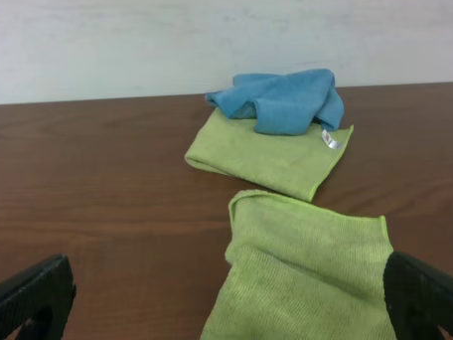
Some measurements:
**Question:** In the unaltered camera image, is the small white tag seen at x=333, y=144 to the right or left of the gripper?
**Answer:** right

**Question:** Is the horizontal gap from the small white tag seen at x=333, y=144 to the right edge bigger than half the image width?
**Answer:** no

